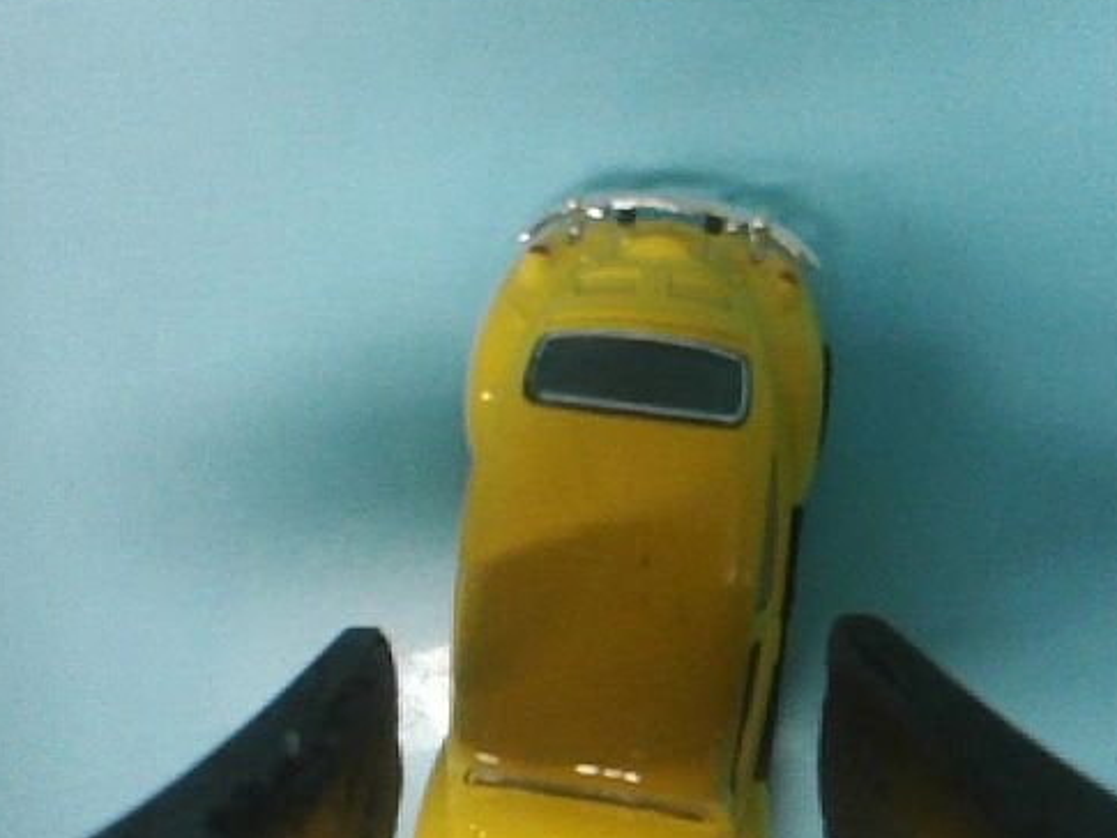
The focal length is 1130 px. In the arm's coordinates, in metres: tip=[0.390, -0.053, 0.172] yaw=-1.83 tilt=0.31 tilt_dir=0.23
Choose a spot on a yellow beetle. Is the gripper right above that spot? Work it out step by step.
Yellow beetle: pixel (636, 710)
Spot straight below the gripper: (610, 718)
Error right in the image ≈ 0.003 m
Error up in the image ≈ 0.002 m
Image right, in the arm's axes = (cos(yaw), sin(yaw)) = (cos(-1.83), sin(-1.83)) = (-0.256, -0.967)
Image up, in the arm's axes = (-sin(yaw), cos(yaw)) = (0.967, -0.256)
Move = error right × image right + error up × image up = 0.003 × (-0.256, -0.967) + 0.002 × (0.967, -0.256) = (0.001, -0.003) m
Goal = tip + move = (0.390, -0.053) + (0.001, -0.003) = (0.391, -0.056) m
Length of the move = √(0.001² + (-0.003)²) = 0.003 m
Lined up (within 0.02 m)? 0.003 < 0.02, so yes
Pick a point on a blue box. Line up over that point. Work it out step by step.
Blue box: pixel (139, 277)
Spot straight below the gripper: (610, 718)
Error right in the image ≈ -0.077 m
Error up in the image ≈ 0.050 m
Image right, in the arm's axes = (cos(yaw), sin(yaw)) = (cos(-1.83), sin(-1.83)) = (-0.256, -0.967)
Image up, in the arm's axes = (-sin(yaw), cos(yaw)) = (0.967, -0.256)
Move = error right × image right + error up × image up = -0.077 × (-0.256, -0.967) + 0.050 × (0.967, -0.256) = (0.068, 0.062) m
Goal = tip + move = (0.390, -0.053) + (0.068, 0.062) = (0.458, 0.009) m
Length of the move = √(0.068² + 0.062²) = 0.092 m
Lined up to begin with (within 0.02 m)? 0.092 ≥ 0.02, so no
